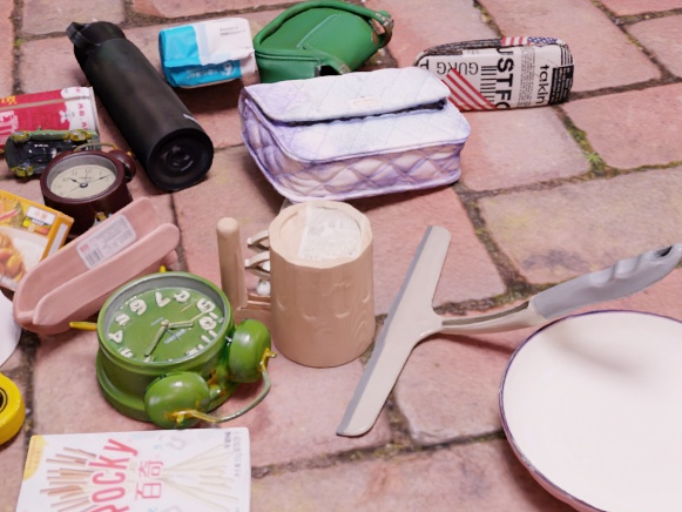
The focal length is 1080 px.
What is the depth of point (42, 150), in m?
1.01
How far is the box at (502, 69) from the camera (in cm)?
109.7
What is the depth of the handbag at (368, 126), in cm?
99.1
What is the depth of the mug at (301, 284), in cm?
83.5
